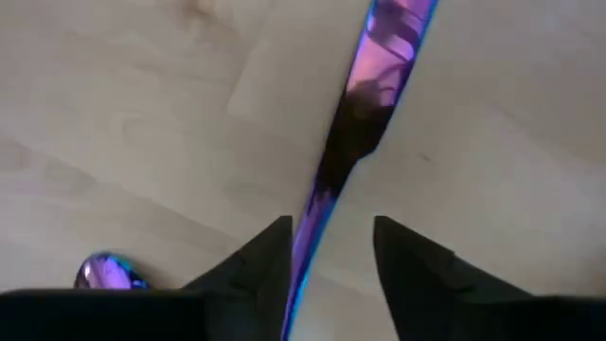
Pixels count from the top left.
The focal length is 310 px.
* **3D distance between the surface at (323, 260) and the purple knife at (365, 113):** 6.3 cm
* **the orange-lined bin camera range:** not in frame
